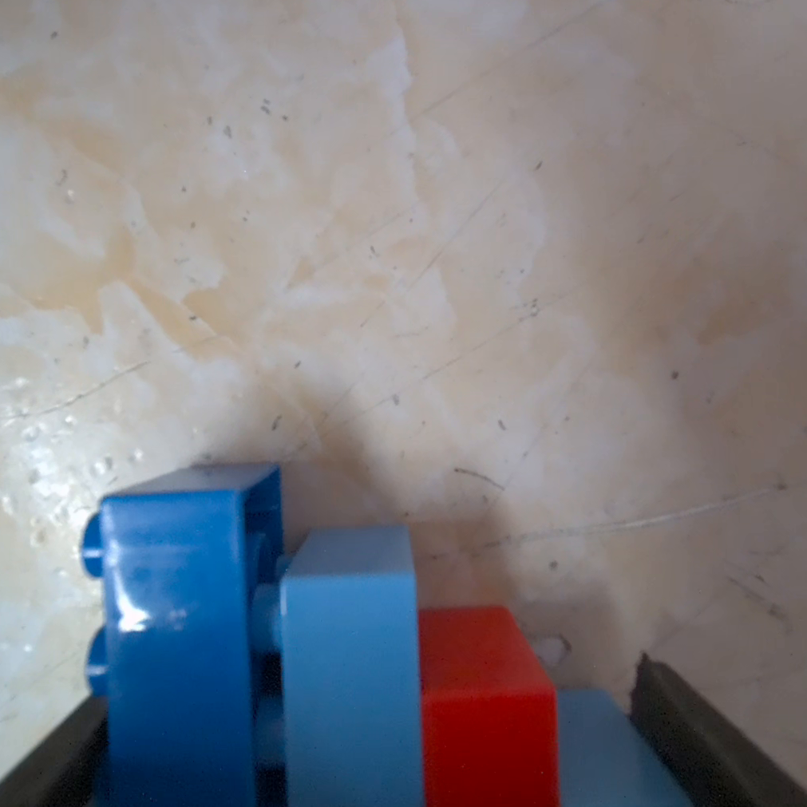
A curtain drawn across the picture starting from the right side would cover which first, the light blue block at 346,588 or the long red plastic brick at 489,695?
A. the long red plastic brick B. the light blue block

A.

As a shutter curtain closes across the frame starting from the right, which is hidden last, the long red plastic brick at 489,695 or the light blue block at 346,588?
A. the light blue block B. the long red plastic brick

A.

